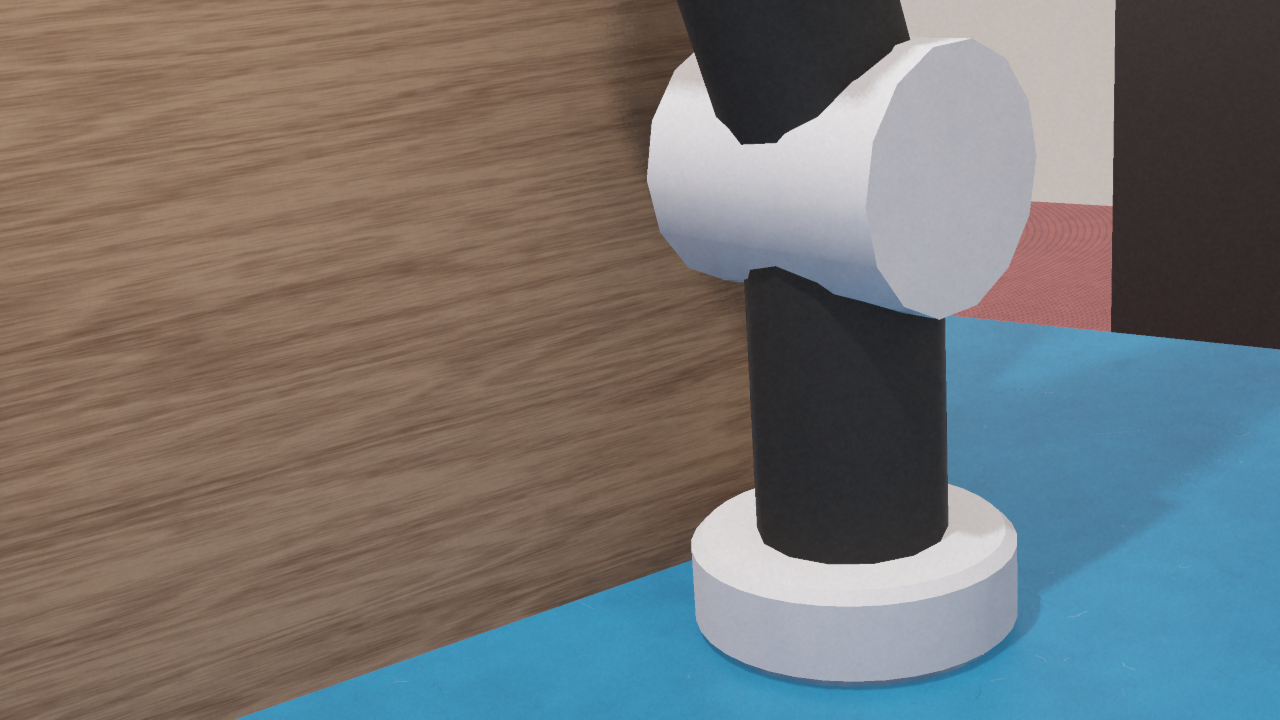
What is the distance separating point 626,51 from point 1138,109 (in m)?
1.764

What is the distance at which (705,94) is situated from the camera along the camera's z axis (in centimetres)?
55.1

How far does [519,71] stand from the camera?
57.6 cm

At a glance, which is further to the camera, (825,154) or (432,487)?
(432,487)

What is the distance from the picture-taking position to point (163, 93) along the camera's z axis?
1.666ft

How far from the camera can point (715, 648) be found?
23.23 inches

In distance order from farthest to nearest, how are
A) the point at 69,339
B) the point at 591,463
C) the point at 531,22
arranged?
the point at 591,463
the point at 531,22
the point at 69,339

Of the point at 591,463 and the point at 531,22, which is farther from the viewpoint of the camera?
the point at 591,463

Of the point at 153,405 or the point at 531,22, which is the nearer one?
the point at 153,405

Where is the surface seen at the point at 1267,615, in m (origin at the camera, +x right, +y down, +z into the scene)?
(0.219, 0.089, 0.586)

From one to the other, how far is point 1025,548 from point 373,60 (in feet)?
1.023

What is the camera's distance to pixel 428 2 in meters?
0.552

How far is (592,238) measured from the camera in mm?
607

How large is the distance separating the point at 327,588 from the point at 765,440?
158 mm

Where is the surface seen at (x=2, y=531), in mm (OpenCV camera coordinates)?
(-193, 52, 507)

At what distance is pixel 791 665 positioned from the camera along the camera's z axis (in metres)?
0.557

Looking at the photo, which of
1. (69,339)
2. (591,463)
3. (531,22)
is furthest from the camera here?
(591,463)

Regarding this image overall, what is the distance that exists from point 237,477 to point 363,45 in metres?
0.146

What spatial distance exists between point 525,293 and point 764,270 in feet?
0.305

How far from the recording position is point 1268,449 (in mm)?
738

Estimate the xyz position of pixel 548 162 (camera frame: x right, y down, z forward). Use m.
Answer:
(-0.032, -0.069, 0.590)

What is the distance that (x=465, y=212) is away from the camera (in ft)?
1.887
